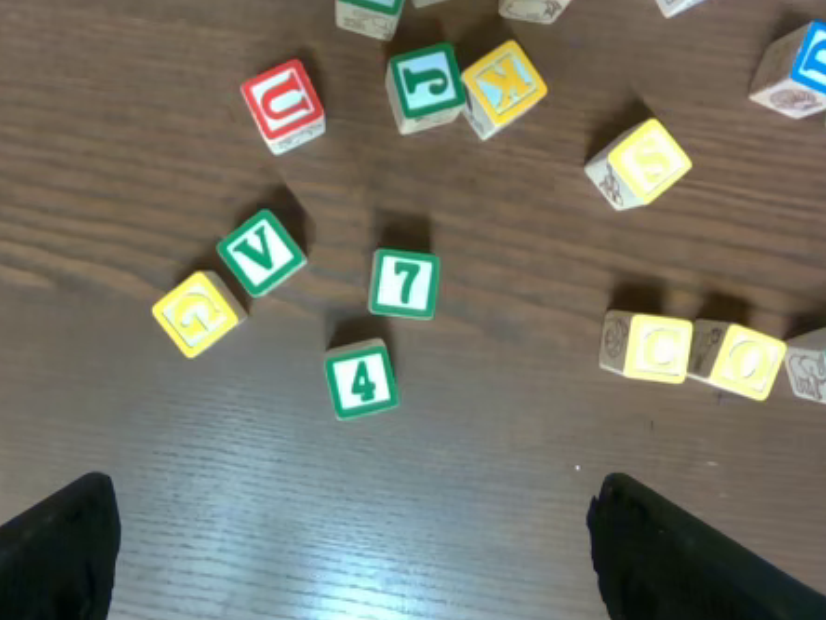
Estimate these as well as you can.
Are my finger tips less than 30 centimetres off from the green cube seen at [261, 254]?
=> Yes.
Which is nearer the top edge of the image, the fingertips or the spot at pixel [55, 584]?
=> The fingertips.
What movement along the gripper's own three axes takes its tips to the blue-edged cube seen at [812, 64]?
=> Right: 21.6 centimetres, up: 4.6 centimetres, forward: 22.9 centimetres.
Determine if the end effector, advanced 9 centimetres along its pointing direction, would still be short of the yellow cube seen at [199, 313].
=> Yes.
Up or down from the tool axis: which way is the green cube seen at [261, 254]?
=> Down.
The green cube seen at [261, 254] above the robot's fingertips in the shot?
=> Yes.
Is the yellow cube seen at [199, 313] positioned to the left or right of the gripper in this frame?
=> Left.
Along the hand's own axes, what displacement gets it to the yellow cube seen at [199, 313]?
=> Left: 6.9 centimetres, down: 5.9 centimetres, forward: 17.7 centimetres.
